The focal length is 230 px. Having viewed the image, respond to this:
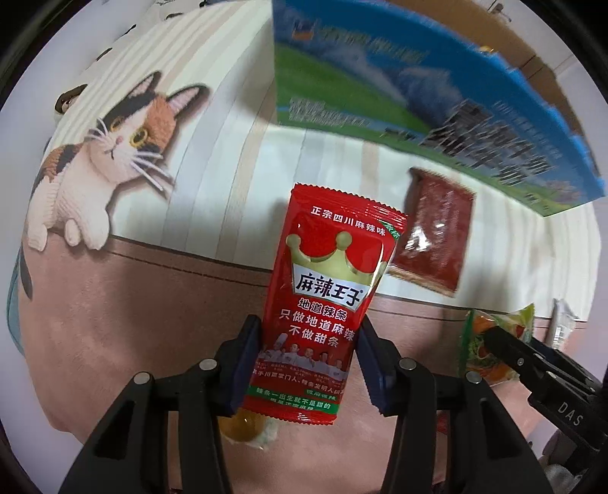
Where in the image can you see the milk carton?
[418,99]

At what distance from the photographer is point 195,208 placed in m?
0.173

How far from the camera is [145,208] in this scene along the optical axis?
167mm

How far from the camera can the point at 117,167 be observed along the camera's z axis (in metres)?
0.157

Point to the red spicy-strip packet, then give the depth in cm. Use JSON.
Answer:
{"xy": [328, 304], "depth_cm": 10.3}

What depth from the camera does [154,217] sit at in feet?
0.552

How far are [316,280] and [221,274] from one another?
0.338ft

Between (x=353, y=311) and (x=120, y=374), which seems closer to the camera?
(x=353, y=311)

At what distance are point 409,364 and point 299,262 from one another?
0.063 m

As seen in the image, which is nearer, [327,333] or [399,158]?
[327,333]

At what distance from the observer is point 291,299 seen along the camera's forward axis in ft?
0.341

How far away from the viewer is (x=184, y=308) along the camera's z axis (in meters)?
0.173

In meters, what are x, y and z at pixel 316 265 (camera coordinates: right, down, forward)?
(0.005, 0.003, 0.102)

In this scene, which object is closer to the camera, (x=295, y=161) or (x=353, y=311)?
(x=353, y=311)

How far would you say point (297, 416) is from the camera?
0.094m

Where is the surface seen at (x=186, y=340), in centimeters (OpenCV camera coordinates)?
(-10.0, 6.8, 17.1)

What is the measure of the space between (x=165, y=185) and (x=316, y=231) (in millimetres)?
152

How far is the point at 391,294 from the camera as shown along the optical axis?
181mm

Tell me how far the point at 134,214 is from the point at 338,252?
0.183 meters
